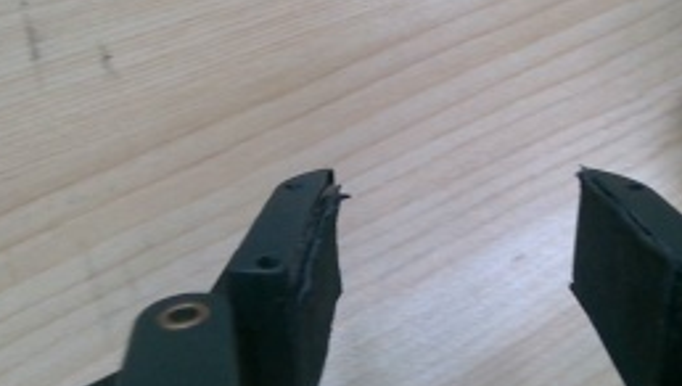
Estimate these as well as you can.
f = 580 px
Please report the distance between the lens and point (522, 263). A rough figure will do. 15 cm.
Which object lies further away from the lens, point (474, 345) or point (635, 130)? Point (635, 130).
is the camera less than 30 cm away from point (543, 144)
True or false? True.
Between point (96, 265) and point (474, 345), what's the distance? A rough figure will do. 10 cm.
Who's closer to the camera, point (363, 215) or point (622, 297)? Point (622, 297).
